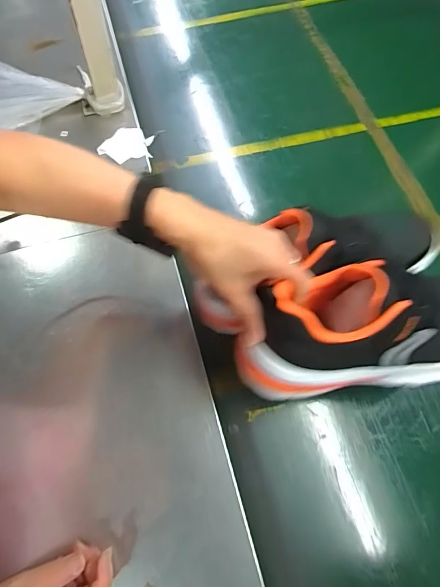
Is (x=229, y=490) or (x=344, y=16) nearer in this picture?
(x=229, y=490)

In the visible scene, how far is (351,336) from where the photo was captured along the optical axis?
0.355 metres

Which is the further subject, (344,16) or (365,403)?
(344,16)

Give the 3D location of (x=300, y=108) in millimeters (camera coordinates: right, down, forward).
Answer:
(143, -342, 701)

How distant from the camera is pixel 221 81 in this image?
2.393ft

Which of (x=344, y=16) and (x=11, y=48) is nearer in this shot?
(x=11, y=48)

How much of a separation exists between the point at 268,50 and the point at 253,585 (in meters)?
0.855

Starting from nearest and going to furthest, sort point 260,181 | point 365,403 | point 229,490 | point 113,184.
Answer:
1. point 113,184
2. point 229,490
3. point 365,403
4. point 260,181

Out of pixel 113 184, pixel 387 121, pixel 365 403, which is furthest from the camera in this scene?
pixel 387 121

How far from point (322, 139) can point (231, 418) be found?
0.483 m

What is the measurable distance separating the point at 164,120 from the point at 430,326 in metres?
0.535

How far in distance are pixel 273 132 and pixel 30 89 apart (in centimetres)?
44.0

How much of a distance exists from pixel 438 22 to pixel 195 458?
976 millimetres

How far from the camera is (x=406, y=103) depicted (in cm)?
75.9

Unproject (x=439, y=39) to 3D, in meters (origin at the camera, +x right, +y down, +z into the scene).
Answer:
(0.446, -0.529, 0.807)

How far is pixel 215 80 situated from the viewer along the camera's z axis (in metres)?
0.727

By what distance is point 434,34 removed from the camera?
0.812 metres

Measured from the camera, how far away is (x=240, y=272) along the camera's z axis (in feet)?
1.145

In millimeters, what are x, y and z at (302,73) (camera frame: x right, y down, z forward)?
(156, -432, 740)

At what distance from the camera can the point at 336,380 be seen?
0.399 metres

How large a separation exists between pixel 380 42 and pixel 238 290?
0.741 meters

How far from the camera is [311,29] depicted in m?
0.781

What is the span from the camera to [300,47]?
0.764m
